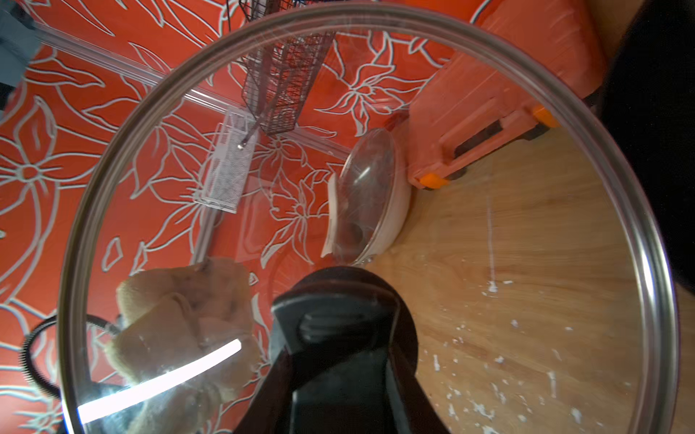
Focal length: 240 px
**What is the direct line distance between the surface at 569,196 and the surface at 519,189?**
about 57mm

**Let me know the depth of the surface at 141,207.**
about 699mm

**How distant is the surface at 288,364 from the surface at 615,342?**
about 282mm

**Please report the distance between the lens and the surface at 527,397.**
about 249mm

